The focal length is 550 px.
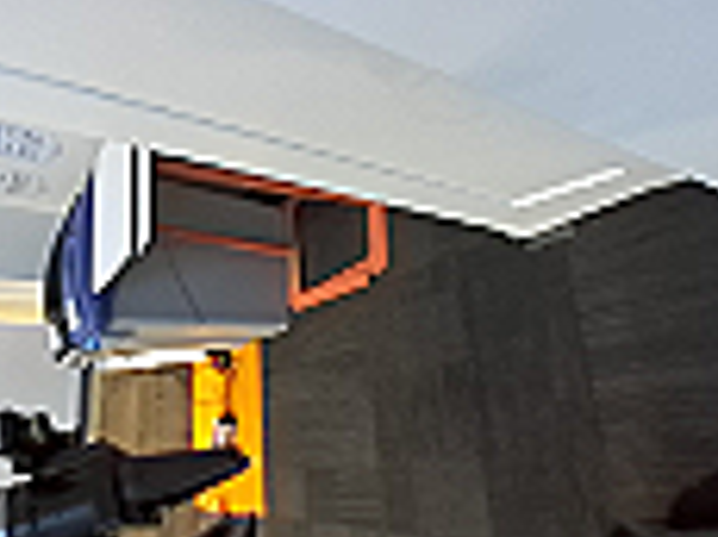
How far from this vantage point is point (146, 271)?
1.615 meters

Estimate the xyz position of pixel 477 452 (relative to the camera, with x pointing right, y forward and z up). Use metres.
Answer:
(0.255, 1.181, -0.398)

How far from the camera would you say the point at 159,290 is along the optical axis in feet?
5.335

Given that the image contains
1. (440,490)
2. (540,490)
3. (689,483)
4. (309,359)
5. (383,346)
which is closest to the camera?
(689,483)

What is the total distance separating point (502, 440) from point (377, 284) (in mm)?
562

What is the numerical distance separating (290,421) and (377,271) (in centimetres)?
63.7

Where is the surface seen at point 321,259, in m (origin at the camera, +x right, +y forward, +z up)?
(-0.121, 1.743, 0.030)

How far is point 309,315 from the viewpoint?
1.801 metres

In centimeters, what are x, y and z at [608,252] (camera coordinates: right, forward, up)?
(45.3, 101.1, 2.8)

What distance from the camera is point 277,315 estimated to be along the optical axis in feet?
5.905

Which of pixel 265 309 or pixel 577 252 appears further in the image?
pixel 265 309

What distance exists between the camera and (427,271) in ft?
4.529

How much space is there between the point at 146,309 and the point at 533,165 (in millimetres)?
1197

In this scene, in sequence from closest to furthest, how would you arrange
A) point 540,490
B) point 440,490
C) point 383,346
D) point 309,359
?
point 540,490 → point 440,490 → point 383,346 → point 309,359

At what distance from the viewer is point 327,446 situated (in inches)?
63.68

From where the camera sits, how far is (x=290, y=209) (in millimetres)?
1952

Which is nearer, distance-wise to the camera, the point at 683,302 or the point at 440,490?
the point at 683,302

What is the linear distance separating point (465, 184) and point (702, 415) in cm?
51.1

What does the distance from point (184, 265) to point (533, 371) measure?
1.065 metres

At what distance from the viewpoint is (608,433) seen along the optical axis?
0.964 m

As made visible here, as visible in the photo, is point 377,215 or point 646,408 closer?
point 646,408

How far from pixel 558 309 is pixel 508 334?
127 mm

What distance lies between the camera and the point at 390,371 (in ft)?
4.742
